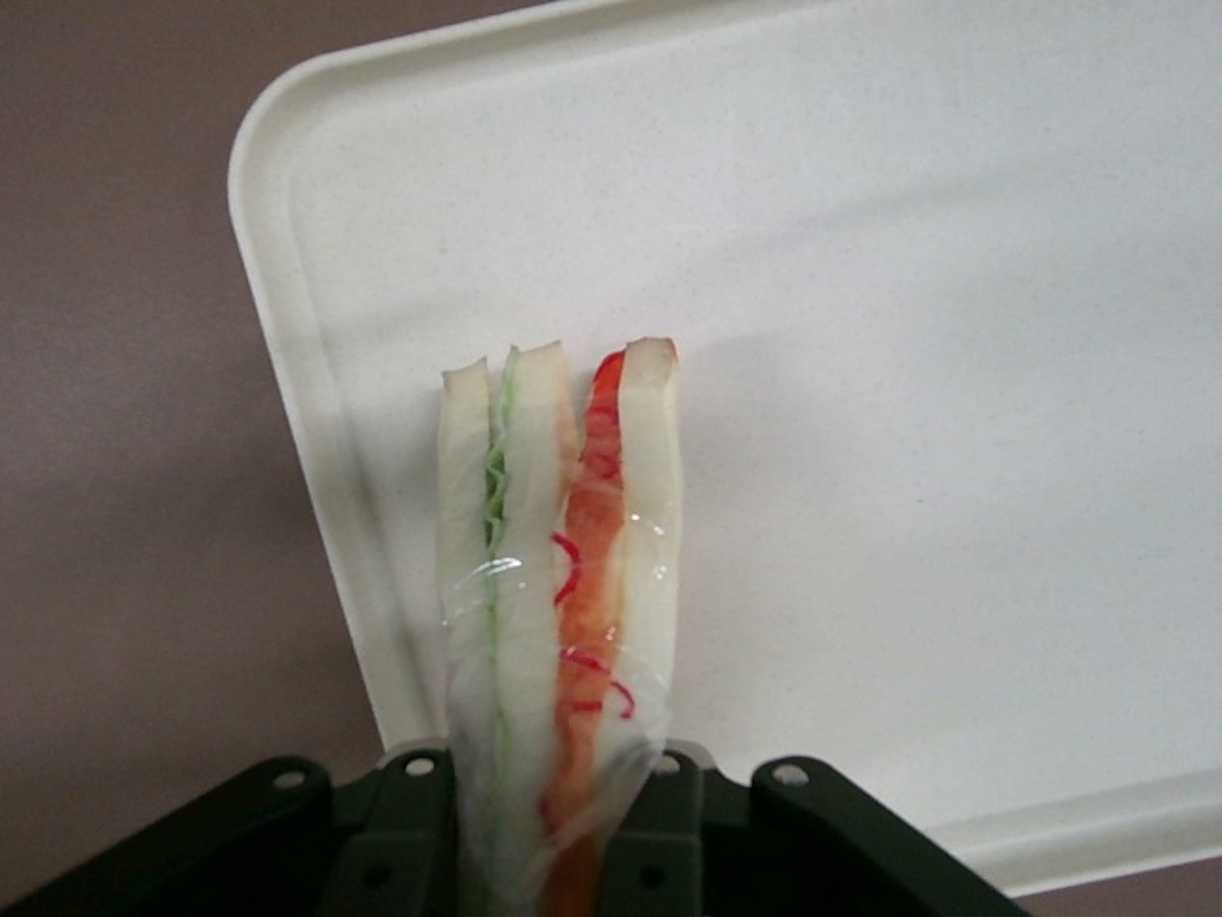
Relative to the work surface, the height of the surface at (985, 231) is 0.0 inches.
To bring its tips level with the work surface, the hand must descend 2.1 inches.
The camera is 8.2 inches above the work surface.
